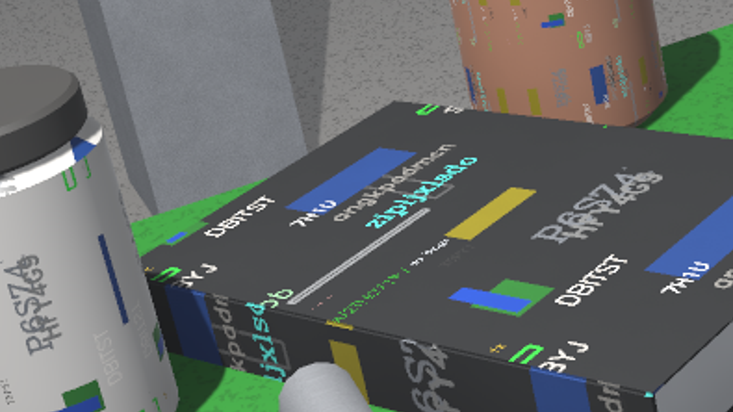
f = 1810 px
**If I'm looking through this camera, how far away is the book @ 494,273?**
62.7 cm

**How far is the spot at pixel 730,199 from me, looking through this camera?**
63.9 cm

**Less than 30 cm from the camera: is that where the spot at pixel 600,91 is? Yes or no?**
No

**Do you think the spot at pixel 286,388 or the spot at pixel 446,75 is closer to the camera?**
The spot at pixel 286,388

